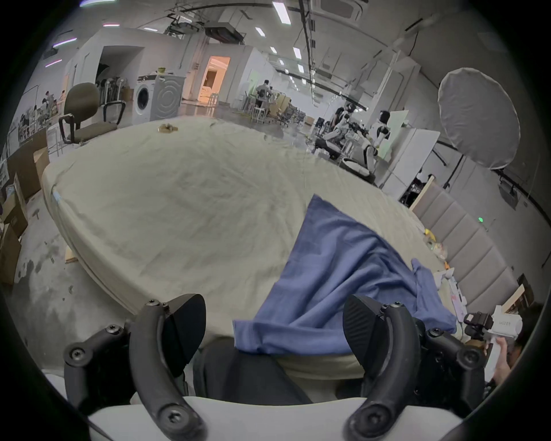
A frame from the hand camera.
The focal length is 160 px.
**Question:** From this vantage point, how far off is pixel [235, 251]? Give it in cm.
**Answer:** It's roughly 25.4 cm from the lens.

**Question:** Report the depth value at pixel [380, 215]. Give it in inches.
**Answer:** Somewhere near 26.2 in.

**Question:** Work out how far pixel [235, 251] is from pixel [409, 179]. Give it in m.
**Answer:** The distance is about 3.282 m.

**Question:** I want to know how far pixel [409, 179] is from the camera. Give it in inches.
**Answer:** It's roughly 88.3 in from the lens.

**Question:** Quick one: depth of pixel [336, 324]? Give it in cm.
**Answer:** Somewhere near 21.1 cm.

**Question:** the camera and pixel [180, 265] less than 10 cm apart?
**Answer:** nope

